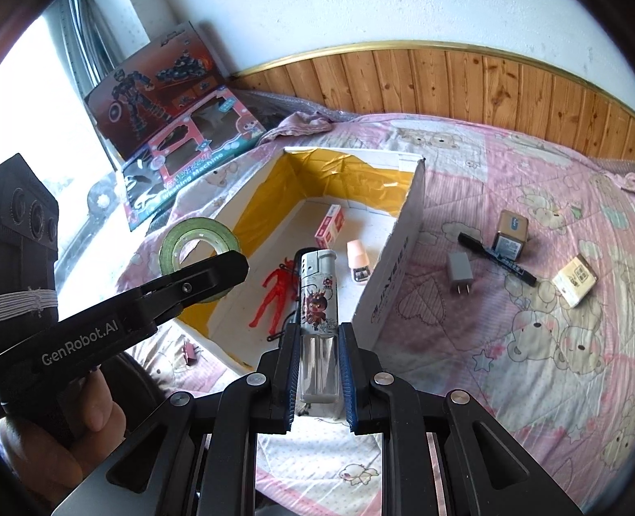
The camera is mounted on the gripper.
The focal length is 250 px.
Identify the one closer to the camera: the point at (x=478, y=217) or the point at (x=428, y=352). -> point at (x=428, y=352)
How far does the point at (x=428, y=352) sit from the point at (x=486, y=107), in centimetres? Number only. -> 59.4
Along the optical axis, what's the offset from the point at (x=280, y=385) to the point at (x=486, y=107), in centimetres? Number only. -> 36.0
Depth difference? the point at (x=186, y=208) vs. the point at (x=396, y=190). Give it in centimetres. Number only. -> 21.9
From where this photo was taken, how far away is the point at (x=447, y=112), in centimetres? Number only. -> 51.0
